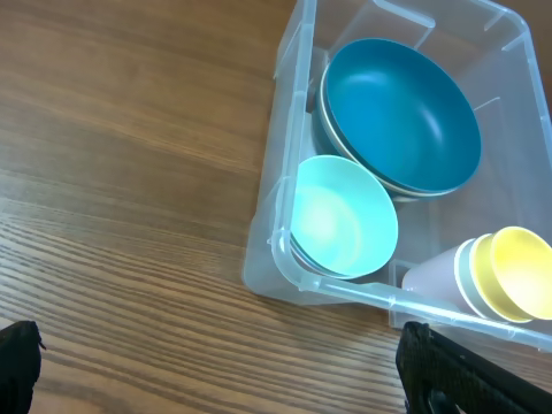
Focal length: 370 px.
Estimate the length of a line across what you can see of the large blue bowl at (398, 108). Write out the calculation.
True size ~ 19.6 cm
Opposite edges: (337, 53), (466, 181)
Apparent size = sqrt((466 - 337)**2 + (181 - 53)**2) = 182 px
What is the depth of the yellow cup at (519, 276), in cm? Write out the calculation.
True size ~ 7.3 cm
Opposite edges: (496, 232), (542, 319)
Apparent size = sqrt((542 - 496)**2 + (319 - 232)**2) = 98 px
Distance = focal length * true size / apparent size = 370 * 7.3 / 98 = 27.6 cm
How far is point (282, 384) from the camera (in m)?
0.342
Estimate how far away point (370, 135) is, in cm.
44.8
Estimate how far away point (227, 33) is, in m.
0.488
